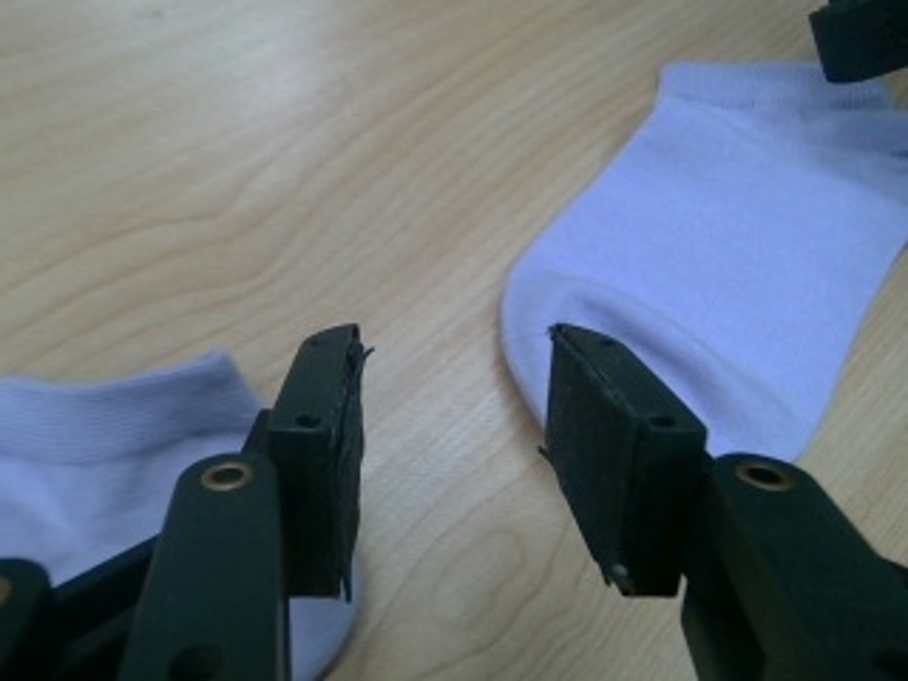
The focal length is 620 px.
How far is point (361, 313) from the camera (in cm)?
16.2
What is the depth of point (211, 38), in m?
0.218
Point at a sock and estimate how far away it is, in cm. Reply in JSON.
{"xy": [719, 251], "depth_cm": 17.5}
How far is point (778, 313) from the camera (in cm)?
16.5
